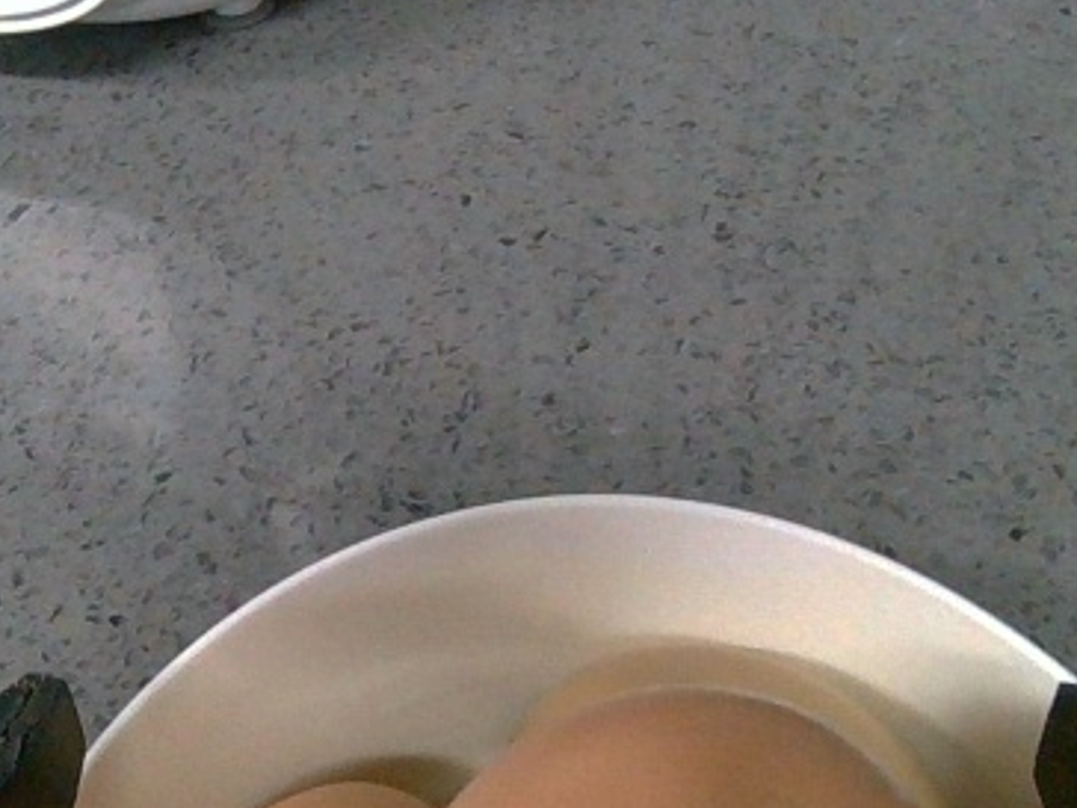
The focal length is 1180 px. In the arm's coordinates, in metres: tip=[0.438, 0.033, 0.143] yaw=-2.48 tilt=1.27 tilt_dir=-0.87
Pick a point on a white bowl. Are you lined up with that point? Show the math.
White bowl: pixel (400, 658)
Spot straight below the gripper: (545, 774)
Gap right in the image ~ -0.015 m
Gap up in the image ~ 0.022 m
Image right, in the arm's axes = (cos(yaw), sin(yaw)) = (cos(-2.48), sin(-2.48)) = (-0.789, -0.614)
Image up, in the arm's axes = (-sin(yaw), cos(yaw)) = (0.614, -0.789)
Move = gap right * image right + gap up * image up = -0.015 * (-0.789, -0.614) + 0.022 * (0.614, -0.789) = (0.025, -0.008) m
Goal = tip + move = (0.438, 0.033) + (0.025, -0.008) = (0.463, 0.025) m
Distance to move = sqrt(0.025**2 + (-0.008)**2) = 0.026 m
Lined up (within 0.02 m)? 0.026 >= 0.02, so no
